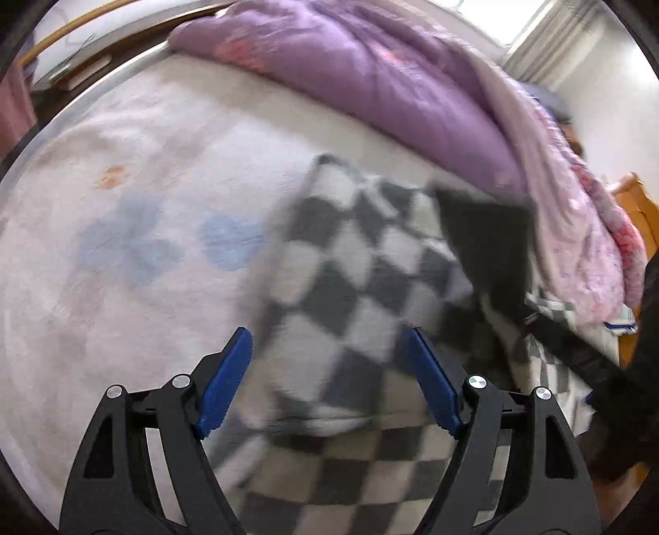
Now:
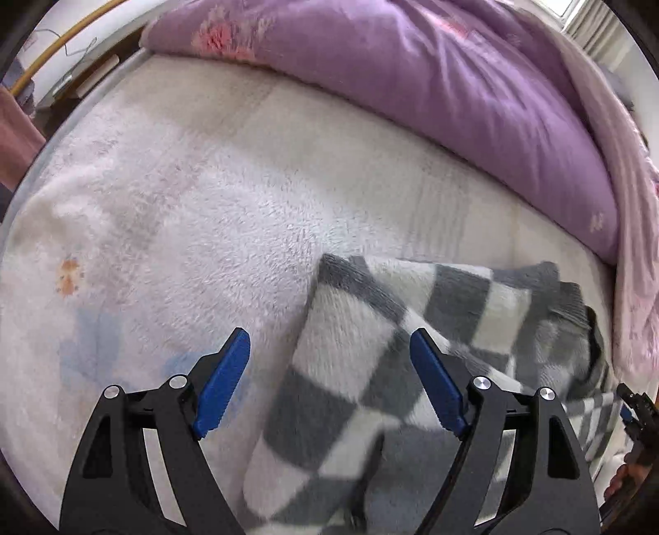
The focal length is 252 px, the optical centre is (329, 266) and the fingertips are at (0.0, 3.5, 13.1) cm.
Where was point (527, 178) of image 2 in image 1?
[439, 149]
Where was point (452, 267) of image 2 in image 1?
[386, 177]
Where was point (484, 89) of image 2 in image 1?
[410, 95]
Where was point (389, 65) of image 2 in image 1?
[346, 80]
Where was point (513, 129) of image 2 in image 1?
[429, 118]
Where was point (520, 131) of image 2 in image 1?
[434, 119]
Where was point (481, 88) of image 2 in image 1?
[408, 94]
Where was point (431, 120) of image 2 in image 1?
[373, 113]
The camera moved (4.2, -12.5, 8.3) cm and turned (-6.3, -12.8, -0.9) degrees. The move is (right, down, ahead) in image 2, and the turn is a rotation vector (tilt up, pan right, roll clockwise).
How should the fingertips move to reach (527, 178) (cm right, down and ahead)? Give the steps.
In image 1: (439, 149)
Lens distortion: too large to triangulate
Depth by eye ~ 19.2 cm
Right of the camera ~ 20.9 cm
Down from the camera ~ -9.3 cm
From the fingertips = (right, down, depth) - fingertips = (20.9, -9.3, 19.2) - (0.0, 3.5, 13.1) = (20.9, -12.8, 6.1) cm
If I closed now, would that point be between the fingertips? no
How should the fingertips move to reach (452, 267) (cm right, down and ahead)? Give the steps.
In image 1: (386, 177)
Lens distortion: too large to triangulate
Depth by eye ~ 15.4 cm
Right of the camera ~ 8.2 cm
Down from the camera ~ 0.1 cm
From the fingertips = (right, down, depth) - fingertips = (8.2, 0.1, 15.4) - (0.0, 3.5, 13.1) = (8.2, -3.4, 2.3) cm
If I closed now, would that point be between the fingertips? no
